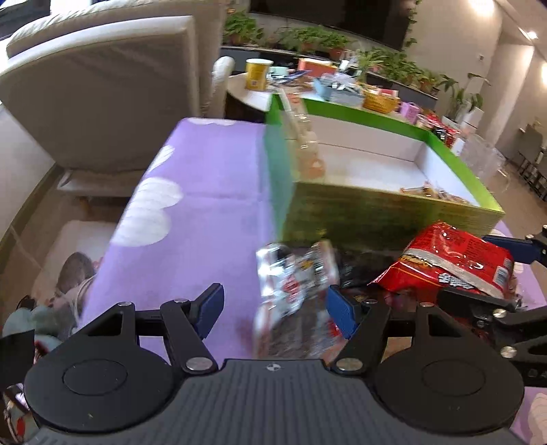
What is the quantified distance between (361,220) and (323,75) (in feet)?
3.021

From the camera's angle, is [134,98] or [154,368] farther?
[134,98]

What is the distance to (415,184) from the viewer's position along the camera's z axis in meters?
0.347

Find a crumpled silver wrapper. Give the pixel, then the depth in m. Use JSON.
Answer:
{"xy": [294, 277], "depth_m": 0.184}

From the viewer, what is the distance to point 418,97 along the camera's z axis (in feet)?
7.095

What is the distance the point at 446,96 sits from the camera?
2215 millimetres

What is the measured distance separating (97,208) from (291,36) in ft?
7.017

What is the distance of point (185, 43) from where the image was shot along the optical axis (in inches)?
13.16

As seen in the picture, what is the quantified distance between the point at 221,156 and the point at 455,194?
13.09 inches

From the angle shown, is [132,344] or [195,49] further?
[195,49]

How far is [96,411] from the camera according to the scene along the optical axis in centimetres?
3.5

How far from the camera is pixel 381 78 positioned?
2058 mm

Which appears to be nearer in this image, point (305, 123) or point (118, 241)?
point (118, 241)

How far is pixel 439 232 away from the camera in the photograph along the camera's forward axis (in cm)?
16.5

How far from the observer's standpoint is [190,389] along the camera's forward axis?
0.049m

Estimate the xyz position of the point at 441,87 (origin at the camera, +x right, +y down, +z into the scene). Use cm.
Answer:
(193.8, -163.2, 214.3)

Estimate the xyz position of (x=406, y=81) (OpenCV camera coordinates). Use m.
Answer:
(1.390, -1.540, 2.074)

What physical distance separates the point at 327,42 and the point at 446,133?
5.518 feet
